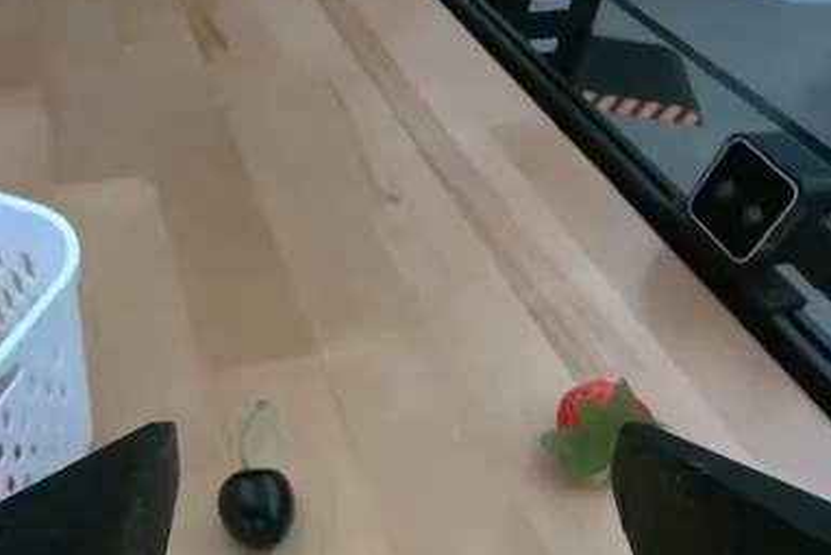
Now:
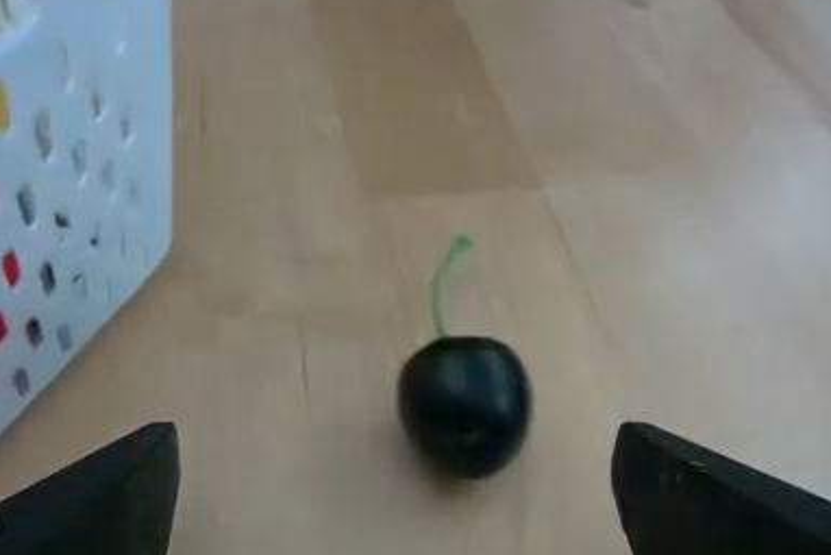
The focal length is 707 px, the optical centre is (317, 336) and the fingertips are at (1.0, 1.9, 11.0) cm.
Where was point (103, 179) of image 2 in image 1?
[54, 423]
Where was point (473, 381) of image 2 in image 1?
[258, 495]
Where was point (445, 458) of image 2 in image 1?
[246, 540]
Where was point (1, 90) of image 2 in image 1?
[6, 409]
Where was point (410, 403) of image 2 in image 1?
[223, 510]
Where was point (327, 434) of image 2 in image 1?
[180, 532]
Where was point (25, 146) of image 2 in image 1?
[17, 427]
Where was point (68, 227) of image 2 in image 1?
[37, 452]
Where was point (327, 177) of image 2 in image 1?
[179, 361]
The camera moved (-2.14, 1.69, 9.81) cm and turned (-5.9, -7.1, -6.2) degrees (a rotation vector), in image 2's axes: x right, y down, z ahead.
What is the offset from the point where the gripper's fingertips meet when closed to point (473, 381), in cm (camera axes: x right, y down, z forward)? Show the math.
Same point in image 1: (258, 495)
Lens distortion: small
Without the rotation = (258, 495) rotated by (5.9, 7.1, 6.2) degrees = (333, 417)
Parallax in x = 333 − 473 = -140 px
Pixels from centre = 333 − 317 = 16 px
Depth = (focal length × move right − pixels from centre × move ahead) / parallax = (707 × (-2.14) − 16 × 9.81) / (-140) = (-1512.98 − 156.96) / (-140) = -1669.94 / (-140) = 11.9 cm
Right of the camera = (x − centre x) × depth / focal length = (473 − 317) × 11.9 / 707 = 2.6 cm
Down from the camera = (y − centre y) × depth / focal length = (381 − 336) × 11.9 / 707 = 0.8 cm
From the fingertips = (right, down, depth) − fingertips = (2.6, 0.8, 11.9) − (1.0, 1.9, 11.0) = (1.6, -1.1, 0.9) cm
Between the fingers? maybe
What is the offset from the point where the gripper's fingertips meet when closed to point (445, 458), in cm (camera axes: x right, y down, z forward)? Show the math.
Same point in image 1: (246, 540)
Lens distortion: small
Without the rotation = (246, 540) rotated by (5.9, 7.1, 6.2) degrees = (317, 458)
Parallax in x = 317 − 445 = -128 px
Pixels from centre = 317 − 317 = 0 px
Depth = (focal length × move right − pixels from centre × move ahead) / parallax = (707 × (-2.14) − 0 × 9.81) / (-128) = (-1512.98 − 0) / (-128) = -1512.98 / (-128) = 11.8 cm
Right of the camera = (x − centre x) × depth / focal length = (445 − 317) × 11.8 / 707 = 2.1 cm
Down from the camera = (y − centre y) × depth / focal length = (458 − 336) × 11.8 / 707 = 2.0 cm
From the fingertips = (right, down, depth) − fingertips = (2.1, 2.0, 11.8) − (1.0, 1.9, 11.0) = (1.1, 0.1, 0.8) cm
Between the fingers? maybe
